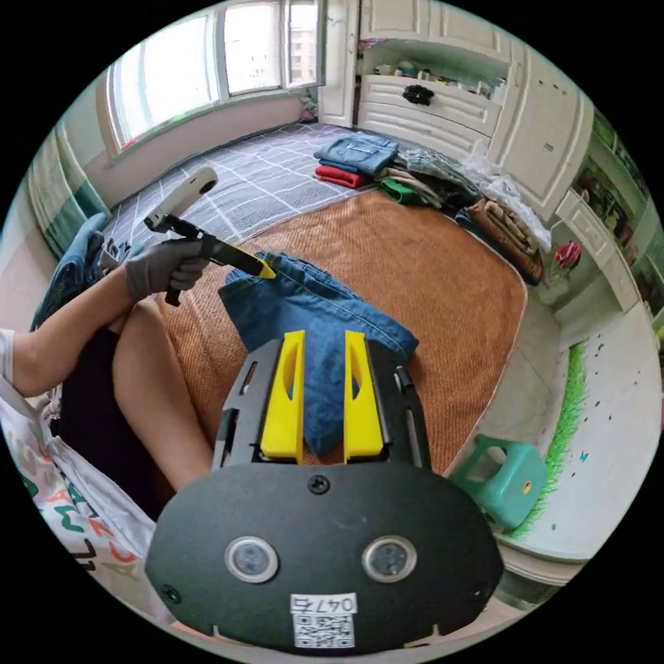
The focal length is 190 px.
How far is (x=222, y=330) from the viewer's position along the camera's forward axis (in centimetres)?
35.2

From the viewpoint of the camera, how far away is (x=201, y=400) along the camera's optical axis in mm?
290

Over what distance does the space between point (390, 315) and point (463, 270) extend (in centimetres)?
31.2

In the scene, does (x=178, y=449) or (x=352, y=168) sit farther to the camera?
(x=352, y=168)

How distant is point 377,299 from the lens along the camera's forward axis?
402 millimetres

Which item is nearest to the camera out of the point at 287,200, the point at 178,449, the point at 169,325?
the point at 178,449

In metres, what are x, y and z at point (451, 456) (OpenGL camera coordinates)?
(0.209, -0.213, -0.272)

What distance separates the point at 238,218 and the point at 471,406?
810mm

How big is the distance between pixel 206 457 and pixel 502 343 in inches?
26.12

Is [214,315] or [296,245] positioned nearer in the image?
[214,315]

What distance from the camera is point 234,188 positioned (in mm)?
635

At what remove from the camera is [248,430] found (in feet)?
0.207

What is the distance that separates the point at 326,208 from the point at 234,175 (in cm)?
64.9

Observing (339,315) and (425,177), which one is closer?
(339,315)

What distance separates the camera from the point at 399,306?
397 mm

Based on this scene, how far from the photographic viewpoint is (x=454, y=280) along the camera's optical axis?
448mm

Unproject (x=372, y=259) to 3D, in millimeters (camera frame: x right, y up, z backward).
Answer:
(95, 196, -458)

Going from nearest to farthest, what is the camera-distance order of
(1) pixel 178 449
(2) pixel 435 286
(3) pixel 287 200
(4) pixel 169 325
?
(1) pixel 178 449 < (4) pixel 169 325 < (2) pixel 435 286 < (3) pixel 287 200

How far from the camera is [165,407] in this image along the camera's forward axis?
22.3 cm

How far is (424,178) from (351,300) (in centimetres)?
64.5

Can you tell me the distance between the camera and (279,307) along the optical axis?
0.341m

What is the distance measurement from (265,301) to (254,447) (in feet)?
1.035

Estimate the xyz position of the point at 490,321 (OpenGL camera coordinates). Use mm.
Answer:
(399, 40, -400)
